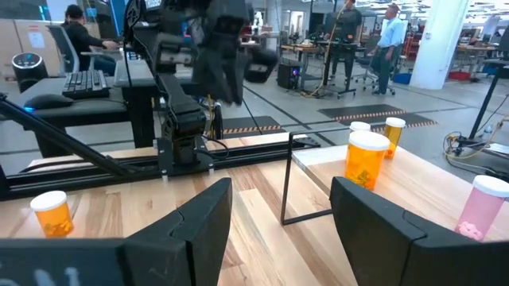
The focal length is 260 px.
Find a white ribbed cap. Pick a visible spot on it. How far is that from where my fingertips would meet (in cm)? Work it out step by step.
Where the fingertips would meet: at (283, 187), depth ~ 10.9 cm
White ribbed cap: at (367, 140), depth ~ 30.3 cm
Ahead = object depth - fingertip depth = 30.3 - 10.9 = 19.4 cm
Right of the fingertips ~ 11.8 cm
Down from the fingertips ~ -2.3 cm
Total distance = sqrt(ahead**2 + right**2 + down**2) = sqrt(19.4**2 + 11.8**2 + (-2.3)**2) = 22.8 cm
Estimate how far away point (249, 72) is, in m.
0.42
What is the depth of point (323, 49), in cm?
466.7
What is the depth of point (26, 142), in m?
2.60
